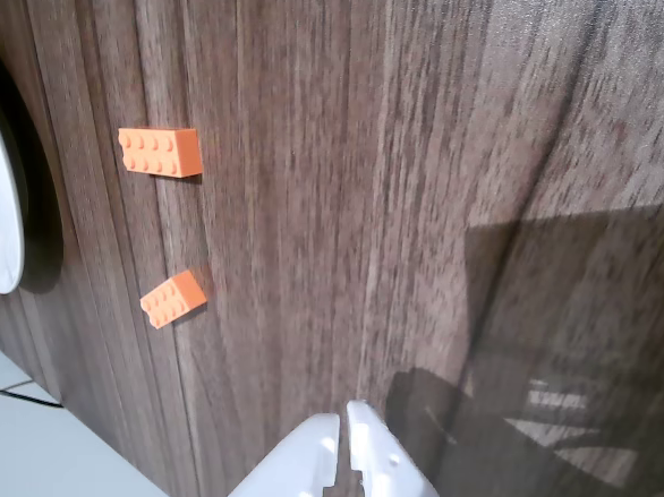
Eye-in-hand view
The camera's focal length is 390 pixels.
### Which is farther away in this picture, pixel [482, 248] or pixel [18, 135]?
Pixel [18, 135], it's more distant.

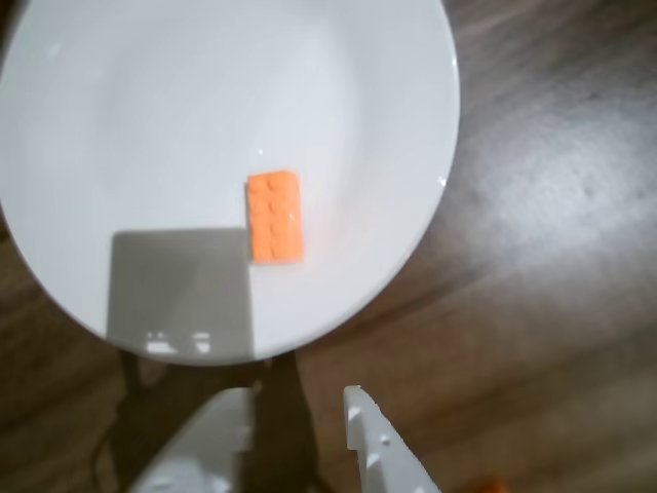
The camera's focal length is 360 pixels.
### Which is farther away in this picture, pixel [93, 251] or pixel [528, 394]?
Pixel [93, 251], it's more distant.

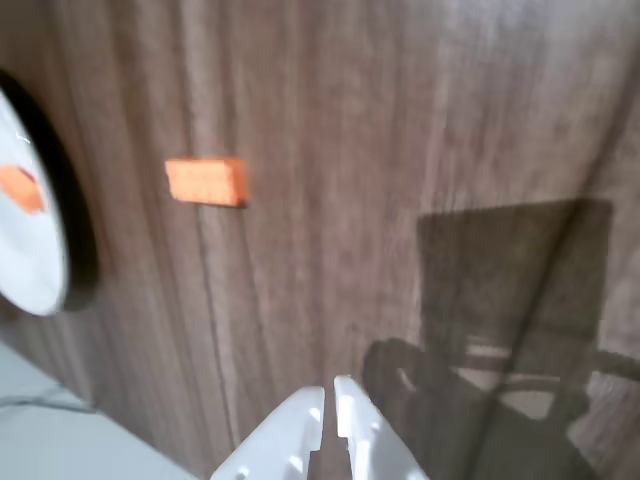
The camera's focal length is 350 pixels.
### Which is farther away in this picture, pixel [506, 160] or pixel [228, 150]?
Pixel [228, 150], it's more distant.

